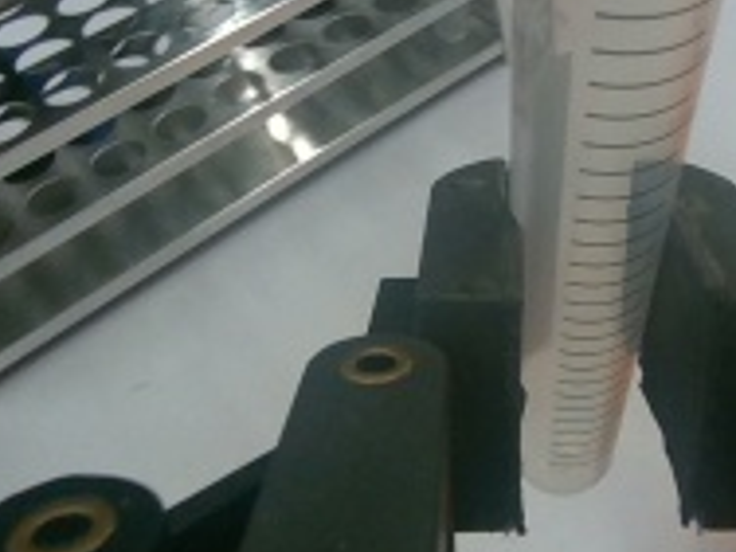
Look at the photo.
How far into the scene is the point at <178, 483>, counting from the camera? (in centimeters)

26 centimeters.

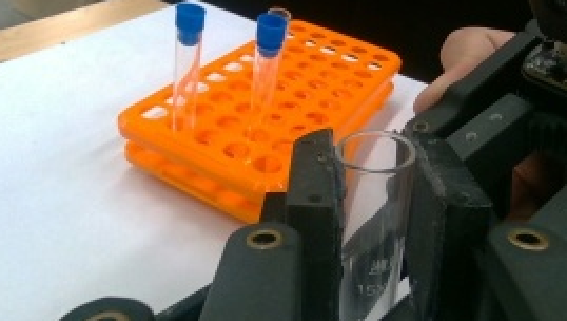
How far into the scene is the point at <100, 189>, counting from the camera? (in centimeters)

32 centimeters.

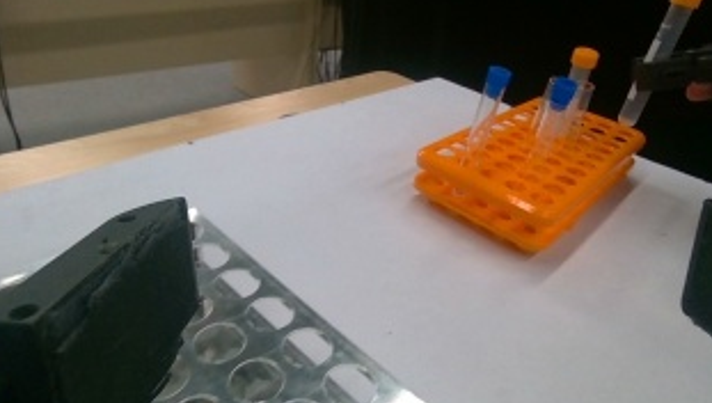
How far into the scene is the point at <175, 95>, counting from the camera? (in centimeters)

224 centimeters.

